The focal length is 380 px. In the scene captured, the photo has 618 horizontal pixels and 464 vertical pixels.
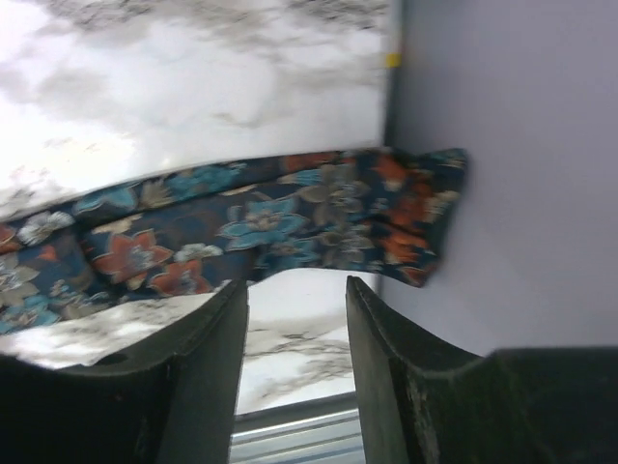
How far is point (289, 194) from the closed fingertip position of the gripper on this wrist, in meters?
0.06

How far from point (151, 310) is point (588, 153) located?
0.23 metres

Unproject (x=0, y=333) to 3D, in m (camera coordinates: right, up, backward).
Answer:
(-0.168, -0.053, -0.203)

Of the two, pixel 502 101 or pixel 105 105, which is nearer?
pixel 502 101

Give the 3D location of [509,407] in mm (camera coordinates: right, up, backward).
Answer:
(18, -16, -34)

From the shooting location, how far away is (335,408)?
326 millimetres

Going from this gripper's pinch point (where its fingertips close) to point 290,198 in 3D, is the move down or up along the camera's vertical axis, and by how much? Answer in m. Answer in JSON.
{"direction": "up", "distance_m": 0.037}

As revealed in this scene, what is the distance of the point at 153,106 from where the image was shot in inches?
6.51

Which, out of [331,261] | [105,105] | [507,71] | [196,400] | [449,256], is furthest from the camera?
[331,261]

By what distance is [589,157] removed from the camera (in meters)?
0.11

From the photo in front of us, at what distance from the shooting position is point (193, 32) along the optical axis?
0.502 ft

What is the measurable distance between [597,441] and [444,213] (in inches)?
6.32

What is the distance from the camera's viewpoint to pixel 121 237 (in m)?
0.18

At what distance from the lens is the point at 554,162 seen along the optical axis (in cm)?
11.9

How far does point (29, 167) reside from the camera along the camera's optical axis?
0.17m

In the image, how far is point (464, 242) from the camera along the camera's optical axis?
17.3 cm

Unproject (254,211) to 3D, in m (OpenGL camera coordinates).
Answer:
(-0.028, 0.011, -0.189)

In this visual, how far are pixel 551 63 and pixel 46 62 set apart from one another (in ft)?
0.60

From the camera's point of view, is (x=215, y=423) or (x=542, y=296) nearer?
(x=215, y=423)

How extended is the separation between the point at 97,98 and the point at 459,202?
165 millimetres

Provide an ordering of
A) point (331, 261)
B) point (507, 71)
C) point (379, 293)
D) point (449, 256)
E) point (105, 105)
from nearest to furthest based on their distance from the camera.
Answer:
point (507, 71)
point (105, 105)
point (449, 256)
point (331, 261)
point (379, 293)

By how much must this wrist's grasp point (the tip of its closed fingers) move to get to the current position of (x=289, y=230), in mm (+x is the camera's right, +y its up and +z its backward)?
(-5, 21, -45)

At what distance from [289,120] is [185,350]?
12.9cm

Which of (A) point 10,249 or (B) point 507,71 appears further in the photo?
(A) point 10,249

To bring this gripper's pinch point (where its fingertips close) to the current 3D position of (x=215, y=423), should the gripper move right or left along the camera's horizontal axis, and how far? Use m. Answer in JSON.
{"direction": "left", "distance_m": 0.019}

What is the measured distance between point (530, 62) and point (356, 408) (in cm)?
29.7

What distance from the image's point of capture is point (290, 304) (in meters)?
0.25
